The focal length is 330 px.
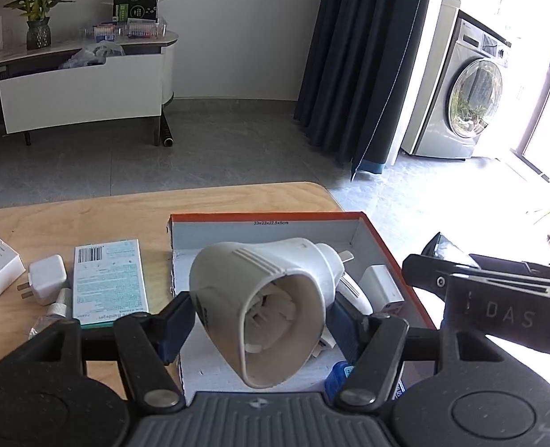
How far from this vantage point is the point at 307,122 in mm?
1551

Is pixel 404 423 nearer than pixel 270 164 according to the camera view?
Yes

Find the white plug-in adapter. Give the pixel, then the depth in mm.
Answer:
[265, 302], 126 mm

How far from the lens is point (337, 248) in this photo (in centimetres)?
40.2

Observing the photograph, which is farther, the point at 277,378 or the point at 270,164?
the point at 270,164

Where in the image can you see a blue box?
(341, 378)

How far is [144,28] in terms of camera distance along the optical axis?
1.02 metres

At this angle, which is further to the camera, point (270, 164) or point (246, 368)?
point (270, 164)

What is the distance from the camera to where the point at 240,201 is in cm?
44.1

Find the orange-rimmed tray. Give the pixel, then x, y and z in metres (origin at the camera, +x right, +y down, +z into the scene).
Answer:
(263,217), at (-0.012, -0.007, 0.353)

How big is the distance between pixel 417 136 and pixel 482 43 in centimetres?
64.0

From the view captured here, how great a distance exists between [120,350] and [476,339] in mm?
97

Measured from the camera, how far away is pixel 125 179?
1055 mm

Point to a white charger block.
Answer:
(382, 285)

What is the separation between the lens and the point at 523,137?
1965 mm

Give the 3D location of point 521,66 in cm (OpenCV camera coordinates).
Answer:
(157.5, -98.8, 149.2)

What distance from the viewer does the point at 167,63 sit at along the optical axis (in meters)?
1.05

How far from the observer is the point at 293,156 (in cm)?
137.4

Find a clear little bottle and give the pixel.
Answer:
(51, 317)

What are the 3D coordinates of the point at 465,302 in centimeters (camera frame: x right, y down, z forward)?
(6.8, 2.8, 10.2)

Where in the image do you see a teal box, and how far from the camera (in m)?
(109,281), 0.266 m

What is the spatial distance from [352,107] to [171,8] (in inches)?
35.10

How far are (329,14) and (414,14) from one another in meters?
0.47
